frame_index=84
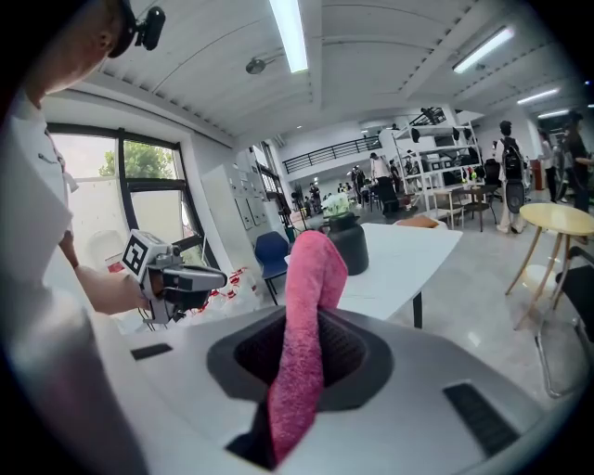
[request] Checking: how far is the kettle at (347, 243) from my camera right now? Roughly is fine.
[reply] 0.5 meters
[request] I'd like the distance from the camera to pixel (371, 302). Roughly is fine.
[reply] 0.3 meters
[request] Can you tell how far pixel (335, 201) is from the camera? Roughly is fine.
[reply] 0.8 meters
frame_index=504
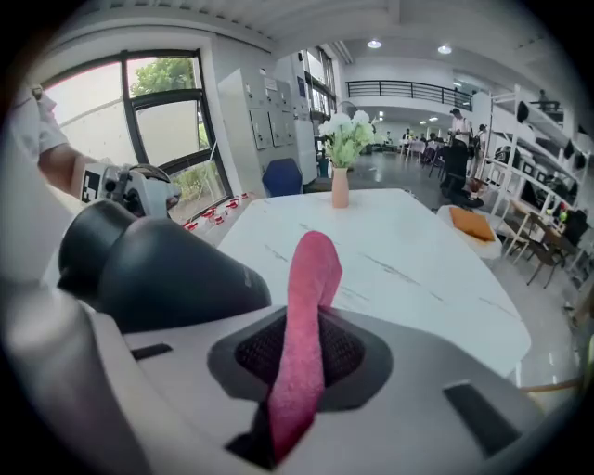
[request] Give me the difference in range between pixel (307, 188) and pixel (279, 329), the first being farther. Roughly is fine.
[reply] 2.2 meters
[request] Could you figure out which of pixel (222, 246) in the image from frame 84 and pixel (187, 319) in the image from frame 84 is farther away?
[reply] pixel (222, 246) in the image from frame 84
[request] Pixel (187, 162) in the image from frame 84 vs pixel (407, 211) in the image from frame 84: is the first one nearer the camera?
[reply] yes
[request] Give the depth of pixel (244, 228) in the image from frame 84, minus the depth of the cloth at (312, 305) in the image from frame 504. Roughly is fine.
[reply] 1.6 meters
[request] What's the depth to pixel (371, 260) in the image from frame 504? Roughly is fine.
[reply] 0.3 meters
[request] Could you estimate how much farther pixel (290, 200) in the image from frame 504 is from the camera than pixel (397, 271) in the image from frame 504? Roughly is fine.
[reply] 0.3 meters
